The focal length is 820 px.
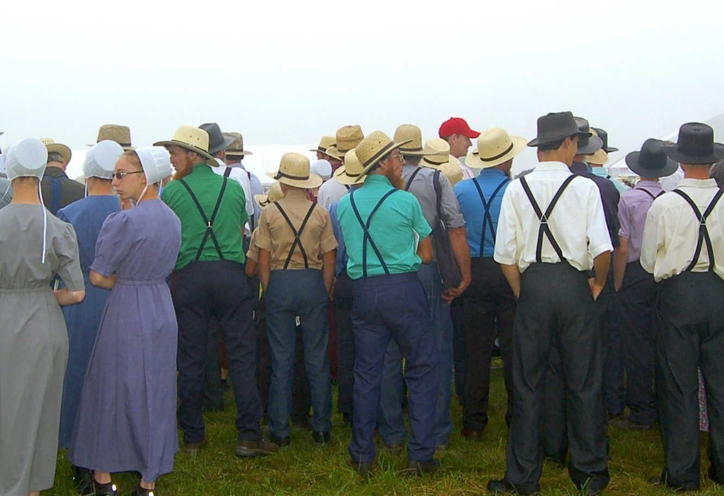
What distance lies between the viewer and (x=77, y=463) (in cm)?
442

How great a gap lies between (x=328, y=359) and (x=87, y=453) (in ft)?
5.97

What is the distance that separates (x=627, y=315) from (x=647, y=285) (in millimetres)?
262

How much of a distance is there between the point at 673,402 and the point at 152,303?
2.94 m

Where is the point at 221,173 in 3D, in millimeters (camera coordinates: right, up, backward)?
(-1185, 633, -6963)

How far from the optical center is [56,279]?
175 inches

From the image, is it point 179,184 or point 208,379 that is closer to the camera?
point 179,184

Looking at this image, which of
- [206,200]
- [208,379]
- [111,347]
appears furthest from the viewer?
[208,379]

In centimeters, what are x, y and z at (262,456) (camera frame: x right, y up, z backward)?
(-66, -137, -542)

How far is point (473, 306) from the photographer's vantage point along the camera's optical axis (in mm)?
5636

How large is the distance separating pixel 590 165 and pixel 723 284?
7.45ft

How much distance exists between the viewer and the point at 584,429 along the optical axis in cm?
441

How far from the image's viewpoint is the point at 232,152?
7420 millimetres

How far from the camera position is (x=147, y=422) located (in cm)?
440

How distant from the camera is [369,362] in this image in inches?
195

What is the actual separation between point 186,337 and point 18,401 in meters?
1.42

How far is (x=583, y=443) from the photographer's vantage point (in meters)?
4.42

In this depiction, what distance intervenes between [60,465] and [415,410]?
7.22 feet

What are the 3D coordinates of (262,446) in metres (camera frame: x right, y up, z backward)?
(-0.67, -1.34, -5.53)

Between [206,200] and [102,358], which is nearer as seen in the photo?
[102,358]

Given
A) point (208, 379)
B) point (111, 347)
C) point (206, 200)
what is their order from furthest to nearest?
point (208, 379) > point (206, 200) > point (111, 347)

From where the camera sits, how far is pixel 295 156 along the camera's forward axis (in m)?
5.53

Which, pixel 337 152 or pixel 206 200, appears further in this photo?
pixel 337 152
